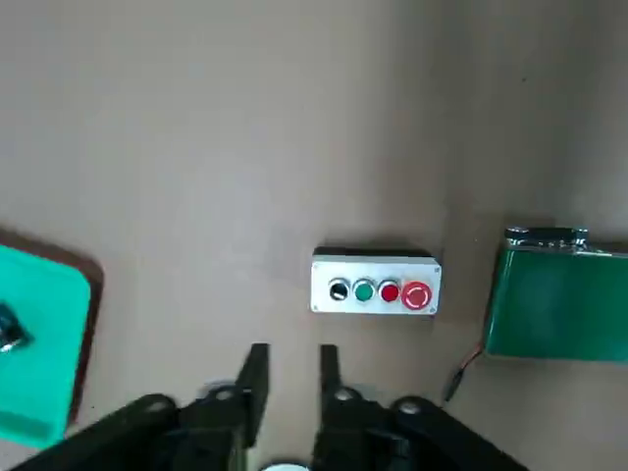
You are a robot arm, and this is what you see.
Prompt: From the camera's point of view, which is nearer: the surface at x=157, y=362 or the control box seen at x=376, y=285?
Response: The control box seen at x=376, y=285

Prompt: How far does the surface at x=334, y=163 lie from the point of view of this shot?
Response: 52.9 centimetres

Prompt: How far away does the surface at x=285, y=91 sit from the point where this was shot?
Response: 50.6 centimetres

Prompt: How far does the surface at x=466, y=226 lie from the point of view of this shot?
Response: 54.6 centimetres

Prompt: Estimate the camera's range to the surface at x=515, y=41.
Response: 48.3 centimetres

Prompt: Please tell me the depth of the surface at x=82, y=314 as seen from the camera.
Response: 56.5 centimetres

